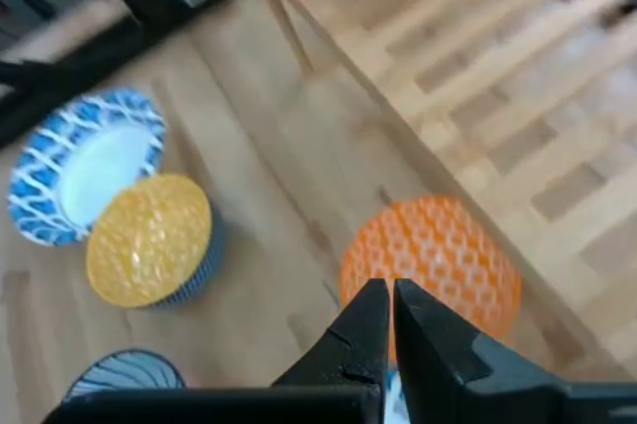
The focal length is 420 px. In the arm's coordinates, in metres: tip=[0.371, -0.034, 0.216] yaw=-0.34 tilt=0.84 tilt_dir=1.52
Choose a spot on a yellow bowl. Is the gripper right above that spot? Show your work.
Yellow bowl: at (151, 230)
Spot straight below the gripper: (461, 381)
Gap right in the image ~ -0.265 m
Gap up in the image ~ 0.135 m
Image right, in the arm's axes = (cos(yaw), sin(yaw)) = (cos(-0.34), sin(-0.34)) = (0.943, -0.333)
Image up, in the arm's axes = (-sin(yaw), cos(yaw)) = (0.333, 0.943)
Move = gap right * image right + gap up * image up = -0.265 * (0.943, -0.333) + 0.135 * (0.333, 0.943) = (-0.205, 0.216) m
Goal = tip + move = (0.371, -0.034) + (-0.205, 0.216) = (0.166, 0.182) m
Distance to move = sqrt((-0.205)**2 + 0.216**2) = 0.298 m
Lined up (within 0.02 m)? 0.298 >= 0.02, so no
